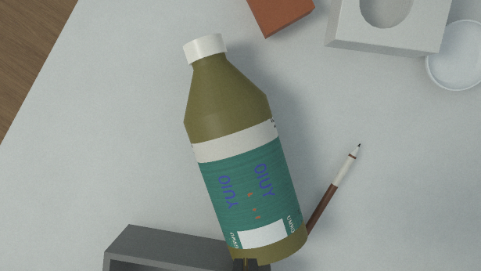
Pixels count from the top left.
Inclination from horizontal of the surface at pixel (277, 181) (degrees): 42
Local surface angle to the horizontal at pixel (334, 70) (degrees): 0
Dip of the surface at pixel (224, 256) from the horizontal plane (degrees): 90
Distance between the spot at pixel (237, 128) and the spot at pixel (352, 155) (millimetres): 117
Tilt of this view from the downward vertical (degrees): 7
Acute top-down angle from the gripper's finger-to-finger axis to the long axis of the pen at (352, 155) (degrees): 62
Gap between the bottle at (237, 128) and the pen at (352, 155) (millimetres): 14
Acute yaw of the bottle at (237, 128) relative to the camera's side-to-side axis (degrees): 72
